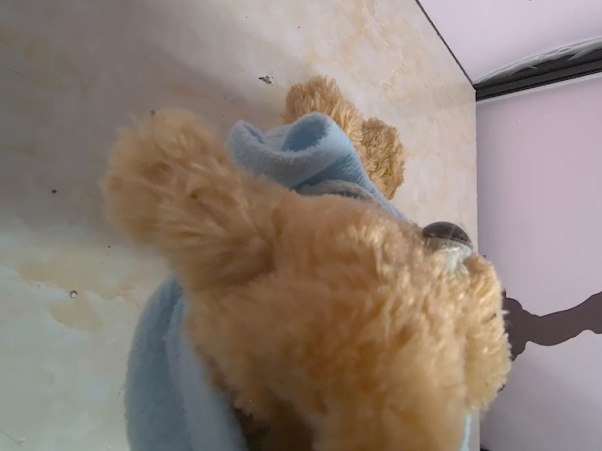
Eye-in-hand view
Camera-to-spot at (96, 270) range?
0.252 meters
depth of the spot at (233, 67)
0.323 meters
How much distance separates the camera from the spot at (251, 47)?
0.337 meters
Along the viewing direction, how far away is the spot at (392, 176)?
0.237 meters
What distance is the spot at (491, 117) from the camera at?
0.812 meters
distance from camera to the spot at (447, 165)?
0.638 meters
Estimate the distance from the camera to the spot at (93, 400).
0.250 meters
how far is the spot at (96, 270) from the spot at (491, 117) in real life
0.834 meters
